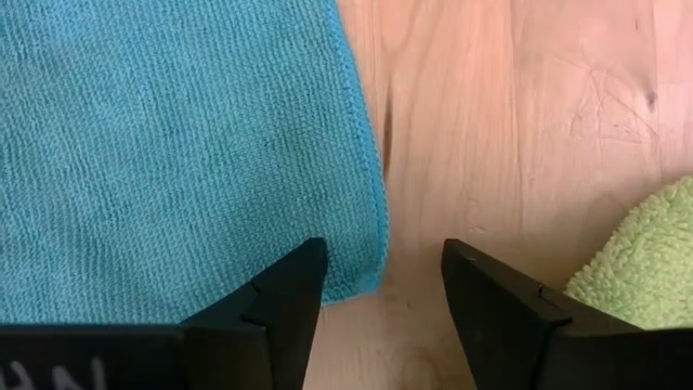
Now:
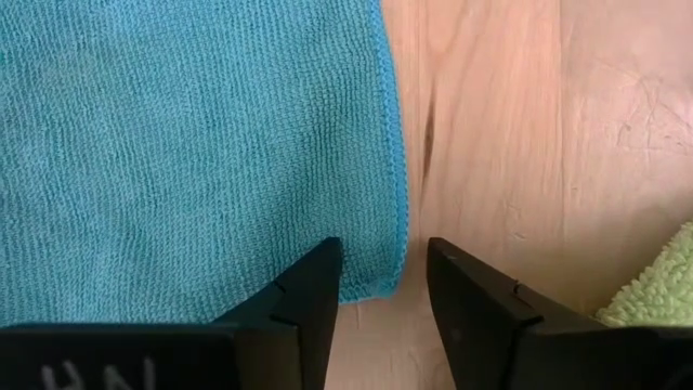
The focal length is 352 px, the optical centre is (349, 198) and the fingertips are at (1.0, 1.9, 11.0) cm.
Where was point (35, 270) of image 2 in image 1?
out of view
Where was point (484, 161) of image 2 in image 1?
[443, 156]
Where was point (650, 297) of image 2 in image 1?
[598, 281]
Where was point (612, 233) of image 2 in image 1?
[568, 221]
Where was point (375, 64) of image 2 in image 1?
[336, 62]
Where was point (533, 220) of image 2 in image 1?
[493, 212]
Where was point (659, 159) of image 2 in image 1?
[610, 147]
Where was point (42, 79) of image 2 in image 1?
out of view
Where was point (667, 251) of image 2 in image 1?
[615, 236]
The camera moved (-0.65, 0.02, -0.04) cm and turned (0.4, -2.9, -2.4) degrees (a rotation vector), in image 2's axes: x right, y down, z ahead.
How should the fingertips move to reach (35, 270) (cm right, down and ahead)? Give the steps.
Match in image 1: out of view, so can't triangulate
Estimated depth ≈ 10.2 cm
Right of the camera = (x − centre x) × depth ÷ focal length = (35 − 349) × 10.2 ÷ 352 = -9.1 cm
Down from the camera = (y − centre y) × depth ÷ focal length = (270 − 198) × 10.2 ÷ 352 = 2.1 cm
Offset = (right, down, depth) − fingertips = (-9.1, 2.1, 10.2) − (1.0, 1.9, 11.0) = (-10.1, 0.2, -0.8) cm
Between the fingers? no
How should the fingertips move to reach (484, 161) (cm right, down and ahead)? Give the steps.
Match in image 1: (443, 156)
Lens distortion: small
Corrected for the turn = (443, 156) rotated by (-0.4, 2.9, 2.4) degrees = (464, 162)
Parallax in x = 464 − 484 = -20 px
Pixels from centre = 464 − 349 = 115 px
Depth = (focal length × move right − pixels from centre × move ahead) ÷ parallax = (352 × (-0.65) − 115 × (-0.04)) ÷ (-20) = (-228.8 − (-4.6)) ÷ (-20) = -224.2 ÷ (-20) = 11.2 cm
Right of the camera = (x − centre x) × depth ÷ focal length = (484 − 349) × 11.2 ÷ 352 = 4.3 cm
Down from the camera = (y − centre y) × depth ÷ focal length = (161 − 198) × 11.2 ÷ 352 = -1.2 cm
Offset = (right, down, depth) − fingertips = (4.3, -1.2, 11.2) − (1.0, 1.9, 11.0) = (3.3, -3.1, 0.2) cm
Between the fingers? no
